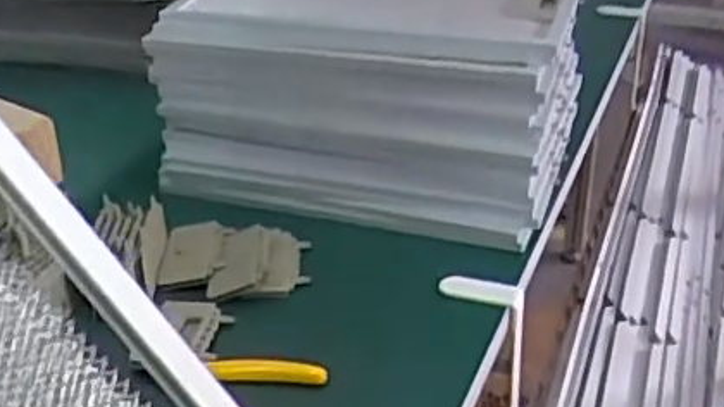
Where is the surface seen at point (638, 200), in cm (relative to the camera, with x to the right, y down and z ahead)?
(31.4, -0.3, 112.0)

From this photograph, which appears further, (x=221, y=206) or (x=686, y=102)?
(x=686, y=102)

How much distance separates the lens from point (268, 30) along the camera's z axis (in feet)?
2.610

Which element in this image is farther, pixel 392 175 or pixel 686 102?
pixel 686 102

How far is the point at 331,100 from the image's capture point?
31.61 inches

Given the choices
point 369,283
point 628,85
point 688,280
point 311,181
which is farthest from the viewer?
point 628,85

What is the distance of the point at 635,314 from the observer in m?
0.961

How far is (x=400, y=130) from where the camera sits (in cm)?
80.0

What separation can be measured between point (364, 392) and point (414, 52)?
272mm

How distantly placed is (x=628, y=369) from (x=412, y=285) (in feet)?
0.841

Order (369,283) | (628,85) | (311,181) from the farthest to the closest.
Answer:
1. (628,85)
2. (311,181)
3. (369,283)

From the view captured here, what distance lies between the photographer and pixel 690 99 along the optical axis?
1387 millimetres

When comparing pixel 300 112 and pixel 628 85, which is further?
pixel 628 85

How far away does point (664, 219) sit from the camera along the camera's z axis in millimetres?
1115

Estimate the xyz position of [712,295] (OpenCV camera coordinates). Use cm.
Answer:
(36.4, 9.6, 102.6)

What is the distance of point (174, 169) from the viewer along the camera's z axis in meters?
0.869

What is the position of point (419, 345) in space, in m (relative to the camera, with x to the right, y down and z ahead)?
(0.042, 0.104, 0.714)

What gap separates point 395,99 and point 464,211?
0.362ft

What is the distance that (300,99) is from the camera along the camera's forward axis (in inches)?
32.26

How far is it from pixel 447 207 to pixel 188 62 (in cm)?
25.1

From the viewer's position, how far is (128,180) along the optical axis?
978 millimetres

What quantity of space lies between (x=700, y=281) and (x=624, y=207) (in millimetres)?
116

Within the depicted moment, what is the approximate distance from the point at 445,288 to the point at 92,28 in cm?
58.1
